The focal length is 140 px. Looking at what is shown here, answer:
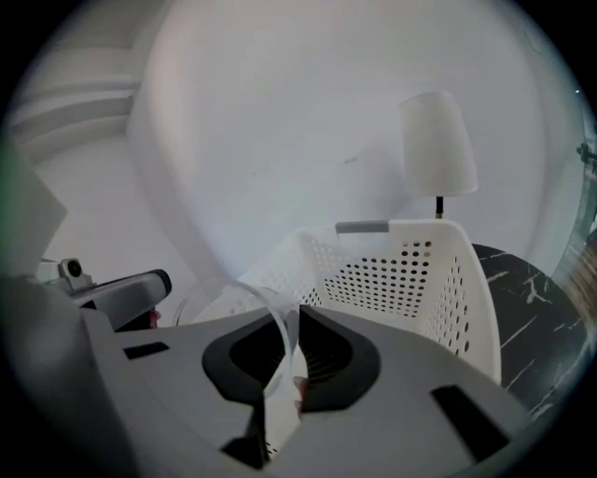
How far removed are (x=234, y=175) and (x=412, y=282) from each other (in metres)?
0.550

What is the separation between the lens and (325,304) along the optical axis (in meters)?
0.321

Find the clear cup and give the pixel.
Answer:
(243, 297)

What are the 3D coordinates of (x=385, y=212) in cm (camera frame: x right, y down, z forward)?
(24.5, -6.7, 35.8)

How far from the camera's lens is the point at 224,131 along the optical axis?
36.3 centimetres

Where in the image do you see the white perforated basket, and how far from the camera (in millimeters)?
[410,270], 166 millimeters

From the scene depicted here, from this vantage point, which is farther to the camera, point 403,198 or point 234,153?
point 234,153

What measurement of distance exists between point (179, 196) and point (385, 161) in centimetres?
87.7

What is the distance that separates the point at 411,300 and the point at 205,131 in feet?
2.380

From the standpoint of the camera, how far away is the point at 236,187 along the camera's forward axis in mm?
462

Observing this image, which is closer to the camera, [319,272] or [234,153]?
[319,272]

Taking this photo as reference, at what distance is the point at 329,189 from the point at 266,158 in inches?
8.25

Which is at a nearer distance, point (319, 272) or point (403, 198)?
point (319, 272)

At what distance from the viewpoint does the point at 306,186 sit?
15.45 inches

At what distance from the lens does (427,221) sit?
134mm

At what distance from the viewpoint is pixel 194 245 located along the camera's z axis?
0.761 meters

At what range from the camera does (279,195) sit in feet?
1.422

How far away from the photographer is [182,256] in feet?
3.018

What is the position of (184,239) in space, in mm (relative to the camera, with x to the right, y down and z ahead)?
(-752, 22, 775)

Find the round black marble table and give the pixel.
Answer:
(521, 280)
